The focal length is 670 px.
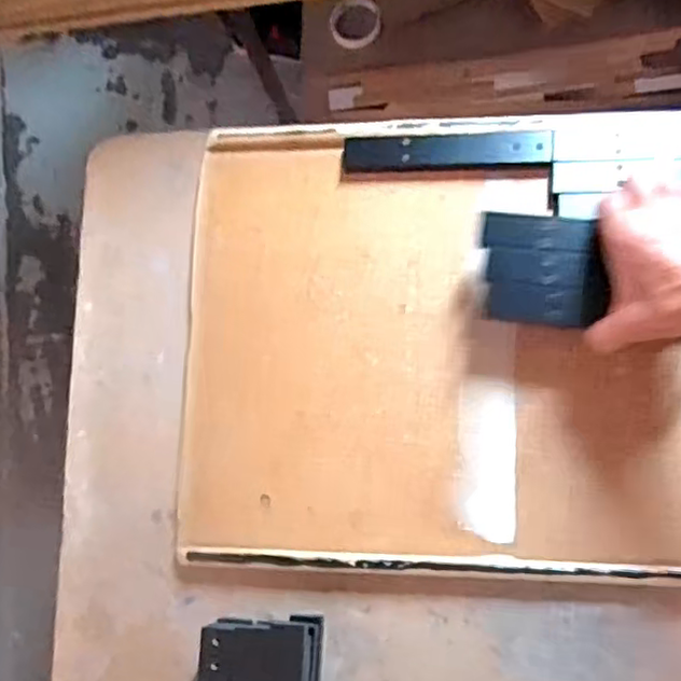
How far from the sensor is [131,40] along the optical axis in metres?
1.771

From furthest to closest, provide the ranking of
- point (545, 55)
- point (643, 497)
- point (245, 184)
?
point (545, 55) → point (245, 184) → point (643, 497)

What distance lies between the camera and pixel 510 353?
1.922 ft

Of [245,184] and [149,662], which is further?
[245,184]

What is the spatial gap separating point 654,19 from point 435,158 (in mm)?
809

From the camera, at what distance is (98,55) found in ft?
5.889

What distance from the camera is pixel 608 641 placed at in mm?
512

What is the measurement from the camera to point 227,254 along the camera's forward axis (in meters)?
0.669

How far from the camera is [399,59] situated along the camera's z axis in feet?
4.534

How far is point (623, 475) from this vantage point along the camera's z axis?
0.541 metres

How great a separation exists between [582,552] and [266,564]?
27.4 cm

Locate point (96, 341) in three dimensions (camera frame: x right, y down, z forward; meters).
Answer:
(-0.233, 0.007, 0.690)

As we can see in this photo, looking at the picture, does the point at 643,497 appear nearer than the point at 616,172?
Yes

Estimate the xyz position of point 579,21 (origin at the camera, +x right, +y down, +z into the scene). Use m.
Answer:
(0.424, -0.544, 1.242)

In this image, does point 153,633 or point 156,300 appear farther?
point 156,300

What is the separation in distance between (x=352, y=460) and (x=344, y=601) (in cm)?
12.5

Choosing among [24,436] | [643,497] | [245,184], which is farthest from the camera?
[24,436]

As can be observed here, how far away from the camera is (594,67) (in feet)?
4.137

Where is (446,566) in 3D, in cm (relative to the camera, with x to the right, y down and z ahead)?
(9.1, 19.4, 54.3)

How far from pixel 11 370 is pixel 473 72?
123.3cm

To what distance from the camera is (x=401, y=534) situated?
1.837 ft

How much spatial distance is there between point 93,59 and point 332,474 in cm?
152.7

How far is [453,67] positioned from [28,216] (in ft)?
3.495
